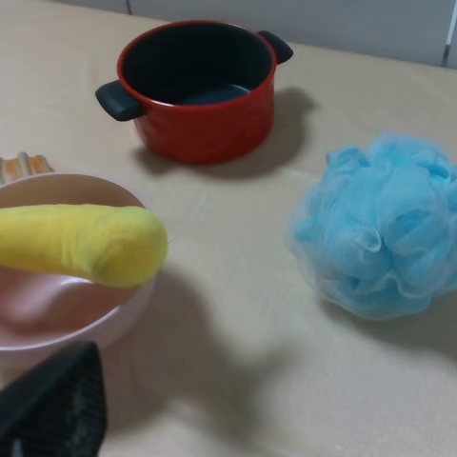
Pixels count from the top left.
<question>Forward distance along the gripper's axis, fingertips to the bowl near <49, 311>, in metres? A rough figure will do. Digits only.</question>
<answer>0.28</answer>
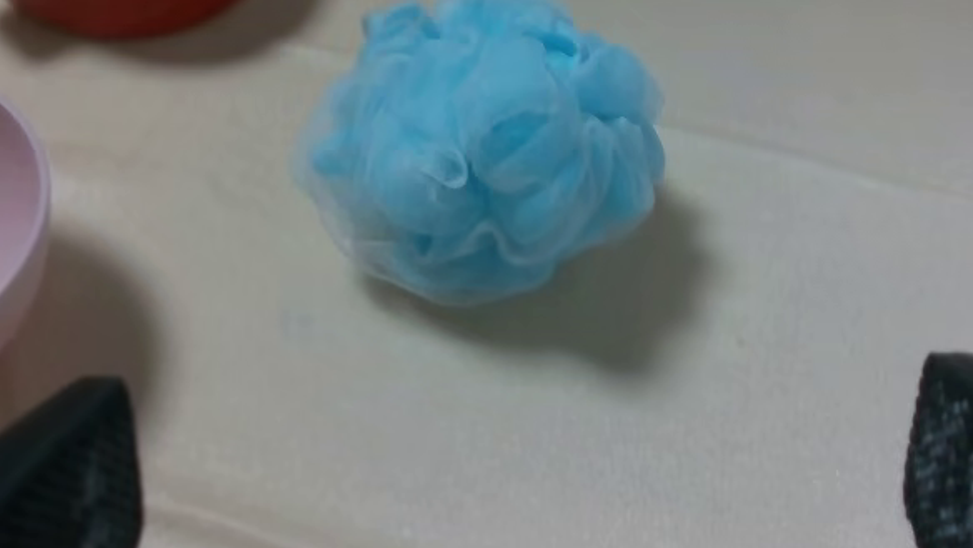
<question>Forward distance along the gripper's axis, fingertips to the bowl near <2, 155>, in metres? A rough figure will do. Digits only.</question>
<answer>0.28</answer>
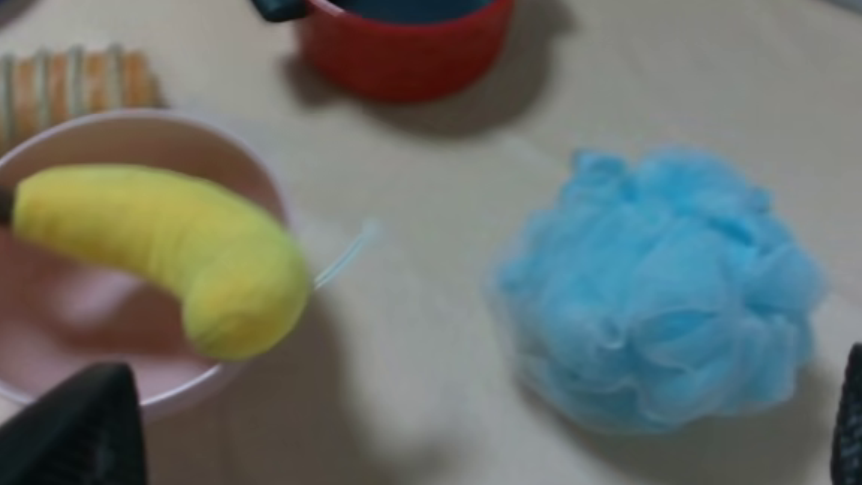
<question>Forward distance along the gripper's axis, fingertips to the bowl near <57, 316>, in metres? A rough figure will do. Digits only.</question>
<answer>0.29</answer>
